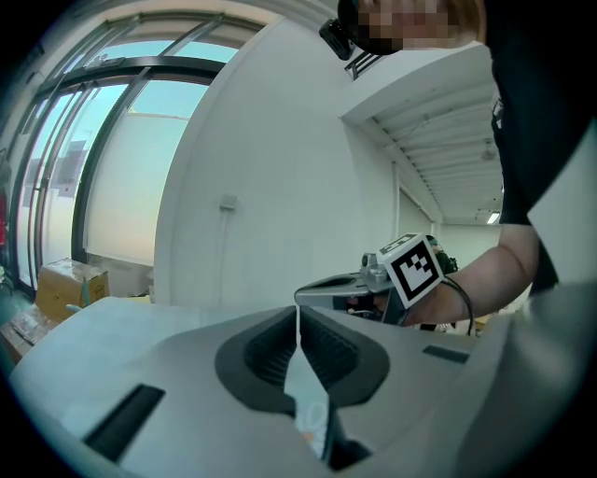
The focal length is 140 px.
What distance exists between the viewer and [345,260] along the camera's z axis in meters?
1.207

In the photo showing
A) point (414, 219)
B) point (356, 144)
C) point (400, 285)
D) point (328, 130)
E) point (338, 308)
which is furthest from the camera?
point (414, 219)

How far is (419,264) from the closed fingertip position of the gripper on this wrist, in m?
0.127

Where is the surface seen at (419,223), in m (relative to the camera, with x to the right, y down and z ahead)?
(2.687, -0.308, 2.571)

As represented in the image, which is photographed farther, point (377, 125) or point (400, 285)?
point (377, 125)

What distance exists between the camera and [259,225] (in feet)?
2.794

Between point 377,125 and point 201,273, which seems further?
point 377,125

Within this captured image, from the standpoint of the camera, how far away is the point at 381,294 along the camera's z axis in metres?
0.156

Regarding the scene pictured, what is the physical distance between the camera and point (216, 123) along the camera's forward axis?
0.688m

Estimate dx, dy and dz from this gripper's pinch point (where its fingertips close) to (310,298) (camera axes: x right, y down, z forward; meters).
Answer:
(0.008, 0.033, 0.080)

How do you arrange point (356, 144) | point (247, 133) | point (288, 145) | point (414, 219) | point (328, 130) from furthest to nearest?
point (414, 219) → point (356, 144) → point (328, 130) → point (288, 145) → point (247, 133)

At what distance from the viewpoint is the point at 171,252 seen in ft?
2.010

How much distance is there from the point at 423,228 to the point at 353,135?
3.030m

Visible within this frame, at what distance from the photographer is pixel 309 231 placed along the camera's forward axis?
1.019 metres

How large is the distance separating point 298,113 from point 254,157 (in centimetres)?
61.6

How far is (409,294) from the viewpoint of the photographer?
12.5 cm

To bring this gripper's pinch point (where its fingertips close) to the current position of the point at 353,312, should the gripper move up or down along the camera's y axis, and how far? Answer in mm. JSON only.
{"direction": "down", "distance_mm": 48}

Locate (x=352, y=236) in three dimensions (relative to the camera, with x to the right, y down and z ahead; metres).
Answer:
(0.488, -0.007, 1.238)

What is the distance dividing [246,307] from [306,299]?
0.794 m

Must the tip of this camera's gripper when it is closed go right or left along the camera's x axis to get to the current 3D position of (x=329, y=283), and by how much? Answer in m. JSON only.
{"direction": "right", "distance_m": 0.043}

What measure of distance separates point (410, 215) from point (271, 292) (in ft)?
9.363

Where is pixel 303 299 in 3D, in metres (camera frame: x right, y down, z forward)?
(0.007, 0.090, 0.196)

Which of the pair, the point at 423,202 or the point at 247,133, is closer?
the point at 247,133

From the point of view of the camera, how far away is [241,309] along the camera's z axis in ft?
2.621

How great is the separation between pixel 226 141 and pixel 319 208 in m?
0.796

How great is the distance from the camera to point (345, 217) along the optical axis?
119.6 centimetres

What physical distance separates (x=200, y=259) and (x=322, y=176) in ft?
3.376
